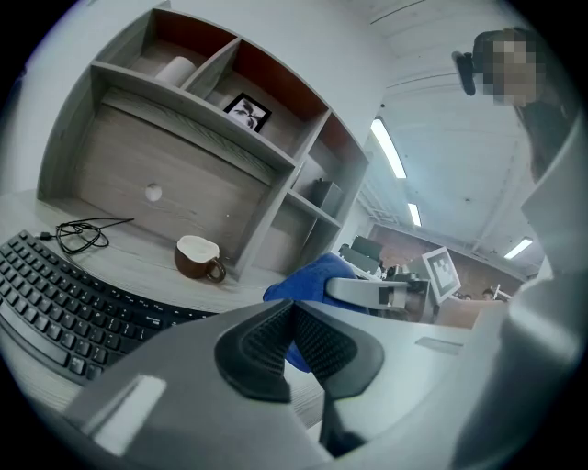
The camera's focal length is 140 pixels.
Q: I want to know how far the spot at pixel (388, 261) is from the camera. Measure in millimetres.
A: It's 4334 mm away.
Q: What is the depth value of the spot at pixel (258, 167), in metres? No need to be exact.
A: Its depth is about 0.39 m.
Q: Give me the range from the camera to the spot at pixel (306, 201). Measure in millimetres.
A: Maybe 368 mm.
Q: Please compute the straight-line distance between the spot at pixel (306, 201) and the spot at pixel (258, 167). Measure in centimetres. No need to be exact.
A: Somewhere around 18 cm.
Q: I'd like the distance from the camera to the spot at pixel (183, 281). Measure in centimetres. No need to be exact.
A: Close to 23 cm.
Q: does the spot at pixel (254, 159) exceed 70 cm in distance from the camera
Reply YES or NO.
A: NO
